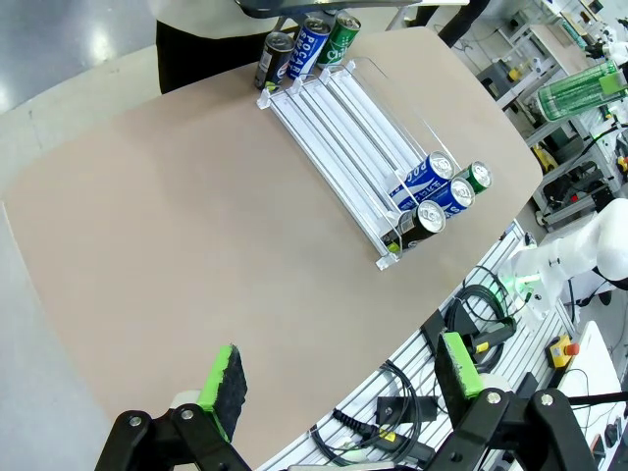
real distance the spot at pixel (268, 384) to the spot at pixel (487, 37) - 392.7 centimeters
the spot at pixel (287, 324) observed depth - 52.1 centimeters
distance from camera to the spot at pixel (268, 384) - 48.3 centimeters
